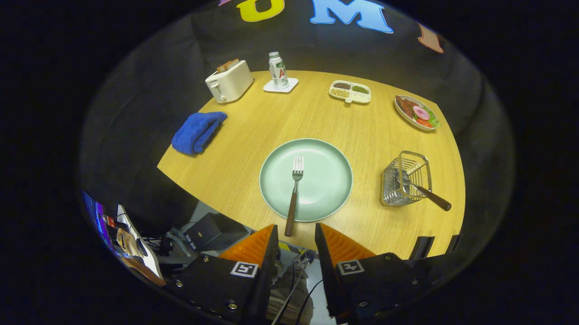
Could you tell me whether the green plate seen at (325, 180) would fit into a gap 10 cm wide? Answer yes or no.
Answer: no
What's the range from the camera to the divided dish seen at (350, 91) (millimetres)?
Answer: 468 mm
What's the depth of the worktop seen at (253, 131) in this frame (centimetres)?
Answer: 44.5 cm
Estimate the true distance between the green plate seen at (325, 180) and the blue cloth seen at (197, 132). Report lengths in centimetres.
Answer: 41.9 cm
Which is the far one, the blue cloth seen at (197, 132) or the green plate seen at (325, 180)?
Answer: the blue cloth
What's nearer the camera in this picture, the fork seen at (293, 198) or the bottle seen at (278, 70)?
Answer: the fork
